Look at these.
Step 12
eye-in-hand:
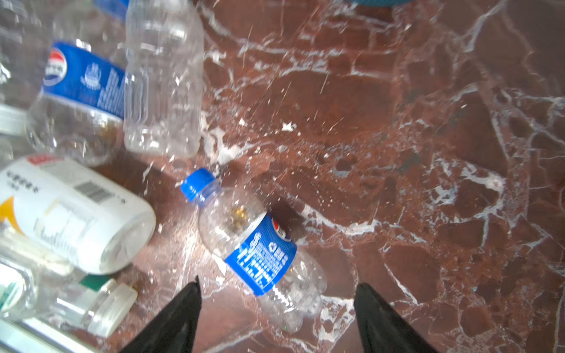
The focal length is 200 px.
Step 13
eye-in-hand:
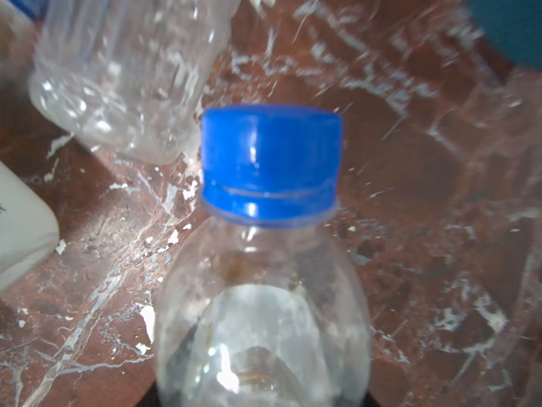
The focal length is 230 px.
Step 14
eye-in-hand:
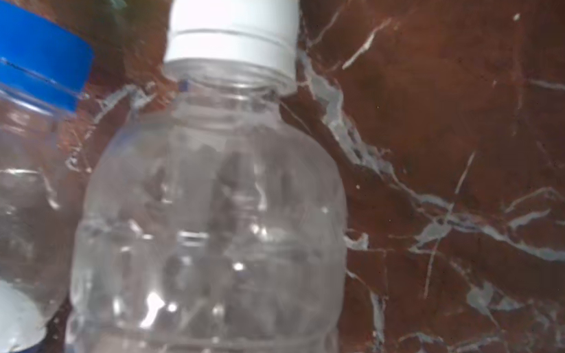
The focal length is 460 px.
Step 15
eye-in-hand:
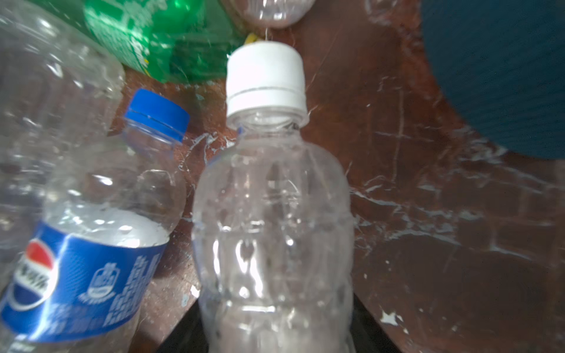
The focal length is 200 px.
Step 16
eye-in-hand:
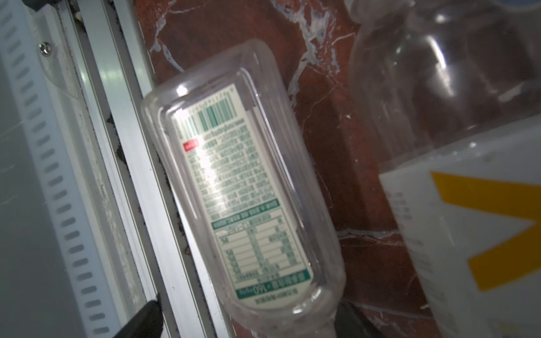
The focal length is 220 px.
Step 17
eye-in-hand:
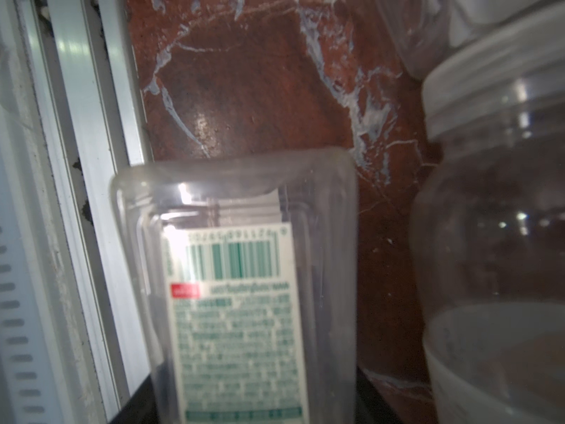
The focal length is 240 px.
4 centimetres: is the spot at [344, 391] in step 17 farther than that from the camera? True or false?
true

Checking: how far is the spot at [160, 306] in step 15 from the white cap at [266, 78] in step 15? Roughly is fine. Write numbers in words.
sixteen centimetres

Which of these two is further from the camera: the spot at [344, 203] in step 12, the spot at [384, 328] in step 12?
the spot at [344, 203] in step 12

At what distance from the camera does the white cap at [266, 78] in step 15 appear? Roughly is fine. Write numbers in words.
seven centimetres

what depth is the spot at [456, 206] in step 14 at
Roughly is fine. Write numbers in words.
fourteen centimetres

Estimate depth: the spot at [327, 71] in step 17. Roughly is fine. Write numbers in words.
eleven centimetres

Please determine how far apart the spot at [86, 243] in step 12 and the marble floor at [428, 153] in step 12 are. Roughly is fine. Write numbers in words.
thirty-three centimetres

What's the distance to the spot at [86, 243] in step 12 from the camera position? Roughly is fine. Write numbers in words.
fifteen centimetres

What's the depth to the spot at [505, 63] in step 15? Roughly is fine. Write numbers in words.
eleven centimetres

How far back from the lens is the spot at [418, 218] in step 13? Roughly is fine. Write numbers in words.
nineteen centimetres

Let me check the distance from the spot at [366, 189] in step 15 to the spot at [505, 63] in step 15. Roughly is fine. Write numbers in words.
ten centimetres

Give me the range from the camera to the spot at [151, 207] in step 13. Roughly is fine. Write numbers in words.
fourteen centimetres

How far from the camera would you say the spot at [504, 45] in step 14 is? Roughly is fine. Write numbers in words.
fourteen centimetres

